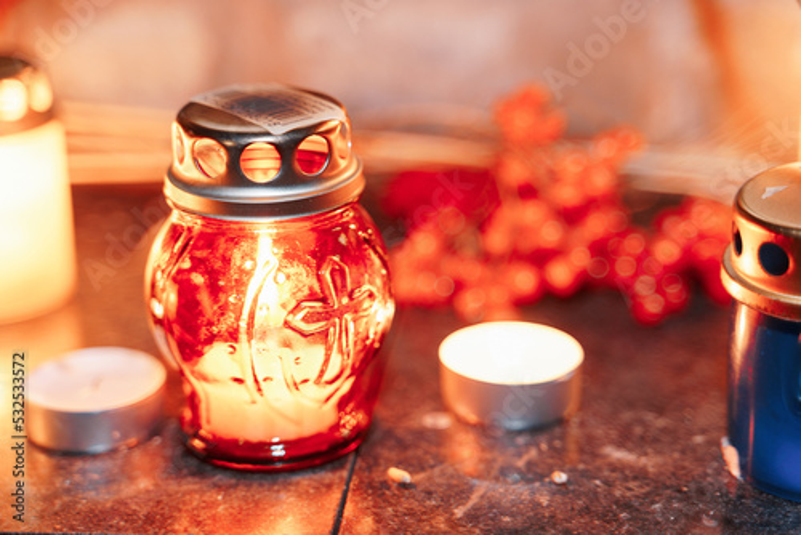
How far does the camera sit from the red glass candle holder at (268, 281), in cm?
About 41.2 centimeters.

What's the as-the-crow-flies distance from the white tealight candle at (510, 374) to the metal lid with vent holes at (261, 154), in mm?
About 104 millimeters.

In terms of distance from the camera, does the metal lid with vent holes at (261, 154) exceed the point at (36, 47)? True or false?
False.

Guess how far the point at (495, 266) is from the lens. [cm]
About 51.8 centimeters.

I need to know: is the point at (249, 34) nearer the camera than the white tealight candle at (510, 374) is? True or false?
False.

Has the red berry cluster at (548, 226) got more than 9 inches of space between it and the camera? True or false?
True.

